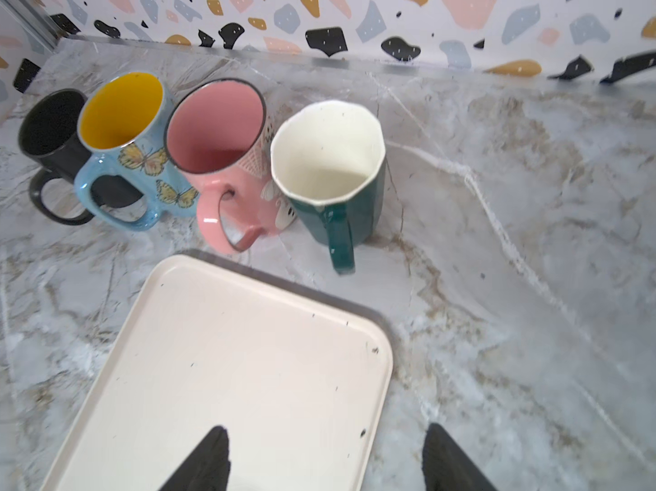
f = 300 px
Query: Would turning the camera left swing it away from or toward the pink mug at pixel (220, 128)?
[A] away from
[B] toward
Result: [B]
Query: If this image is rotated 90 degrees counterclockwise, would the black mug at pixel (48, 139) end up above or below the gripper?
[A] above
[B] below
Result: [B]
Query: Say the butterfly mug at pixel (127, 111) is blown rightward. Does it drift toward the middle or the edge of the image?
[A] the middle
[B] the edge
Result: [A]
Query: Turning the photo 90 degrees so its left edge becomes the bottom, would the black mug at pixel (48, 139) be below or above the gripper?
[A] below
[B] above
Result: [A]
